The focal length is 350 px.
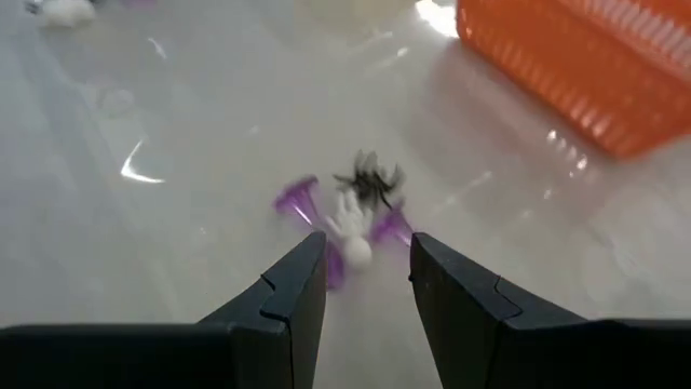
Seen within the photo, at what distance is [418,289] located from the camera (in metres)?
0.099

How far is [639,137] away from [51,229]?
270 millimetres

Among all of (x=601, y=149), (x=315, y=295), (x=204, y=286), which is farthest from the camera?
(x=601, y=149)

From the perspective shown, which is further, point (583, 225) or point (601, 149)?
point (601, 149)

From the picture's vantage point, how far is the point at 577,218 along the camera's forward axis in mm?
169

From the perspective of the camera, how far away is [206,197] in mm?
162

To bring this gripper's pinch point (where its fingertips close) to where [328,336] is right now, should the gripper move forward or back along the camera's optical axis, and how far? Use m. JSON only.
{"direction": "forward", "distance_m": 0.029}

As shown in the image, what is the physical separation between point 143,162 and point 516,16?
0.203m

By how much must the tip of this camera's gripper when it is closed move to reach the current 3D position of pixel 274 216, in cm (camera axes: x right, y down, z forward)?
(-4.2, -0.8, 5.0)

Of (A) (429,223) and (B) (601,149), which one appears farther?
(B) (601,149)

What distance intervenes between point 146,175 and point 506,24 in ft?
0.662

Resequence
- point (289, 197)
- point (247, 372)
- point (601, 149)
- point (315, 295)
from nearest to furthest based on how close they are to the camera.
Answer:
point (247, 372)
point (315, 295)
point (289, 197)
point (601, 149)

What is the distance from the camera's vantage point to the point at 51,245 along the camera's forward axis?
147mm

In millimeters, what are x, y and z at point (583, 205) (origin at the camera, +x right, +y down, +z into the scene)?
(119, 6, 172)

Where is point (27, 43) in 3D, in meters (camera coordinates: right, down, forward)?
(-0.181, -0.086, 0.199)

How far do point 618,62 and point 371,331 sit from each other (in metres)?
0.157

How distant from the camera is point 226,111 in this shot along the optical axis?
0.608 ft

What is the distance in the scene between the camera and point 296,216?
16.0 cm

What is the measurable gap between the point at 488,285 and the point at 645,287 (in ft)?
0.443

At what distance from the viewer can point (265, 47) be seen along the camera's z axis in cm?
21.0

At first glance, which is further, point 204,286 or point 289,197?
point 289,197

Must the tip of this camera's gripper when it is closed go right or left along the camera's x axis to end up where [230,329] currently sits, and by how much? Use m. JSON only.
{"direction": "left", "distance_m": 0.022}

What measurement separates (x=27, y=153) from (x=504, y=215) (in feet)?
0.754

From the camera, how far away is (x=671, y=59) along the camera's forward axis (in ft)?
0.458

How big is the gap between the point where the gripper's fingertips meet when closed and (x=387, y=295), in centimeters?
4.4

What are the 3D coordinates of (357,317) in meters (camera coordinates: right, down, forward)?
(0.006, 0.050, 0.142)

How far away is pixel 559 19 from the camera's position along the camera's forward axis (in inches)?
6.43
